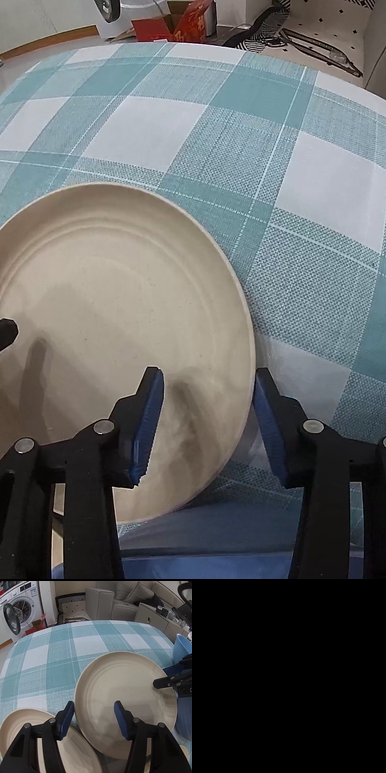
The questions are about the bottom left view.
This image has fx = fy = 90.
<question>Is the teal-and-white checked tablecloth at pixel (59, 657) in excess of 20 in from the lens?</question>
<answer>no</answer>
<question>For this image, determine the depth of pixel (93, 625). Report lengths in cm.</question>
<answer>I'd estimate 28.0 cm.</answer>
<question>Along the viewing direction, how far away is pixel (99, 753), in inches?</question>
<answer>Depth: 4.1 in.</answer>
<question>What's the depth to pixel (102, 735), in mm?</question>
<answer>It's about 112 mm away.</answer>
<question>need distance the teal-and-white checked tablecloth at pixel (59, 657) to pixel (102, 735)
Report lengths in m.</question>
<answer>Estimated: 0.177 m.</answer>
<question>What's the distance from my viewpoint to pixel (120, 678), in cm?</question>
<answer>16.8 cm or so.</answer>
